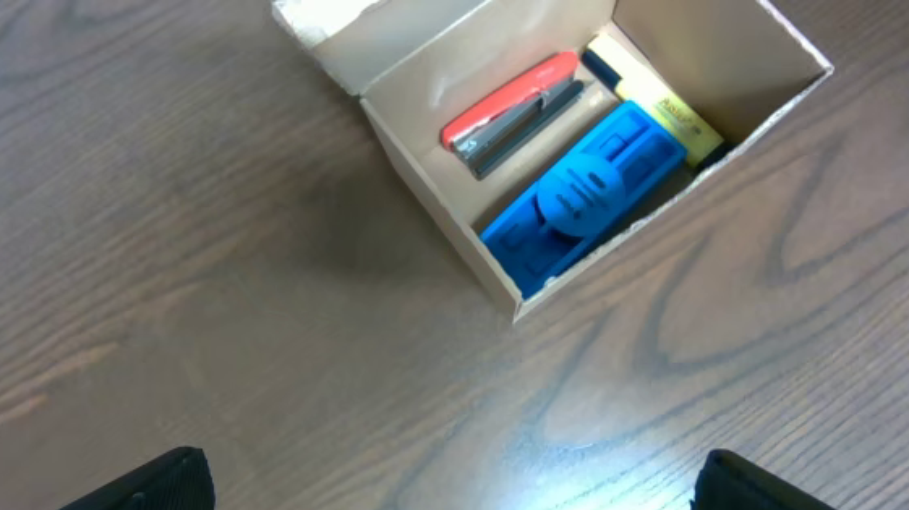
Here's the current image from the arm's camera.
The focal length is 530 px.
Which way must you shift to be aligned with the box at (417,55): left or right? Use a full sentence.
The box is positioned to the gripper's left.
Tell the distance of the fingers tips to the blue magnetic whiteboard duster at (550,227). (in m) Use a full sentence.
The separation between the fingertips and the blue magnetic whiteboard duster measures 0.247 m.
0.36 m forward along the gripper axis — would that still leave it short of the box? Write 1 for yes and 0 for no.
0
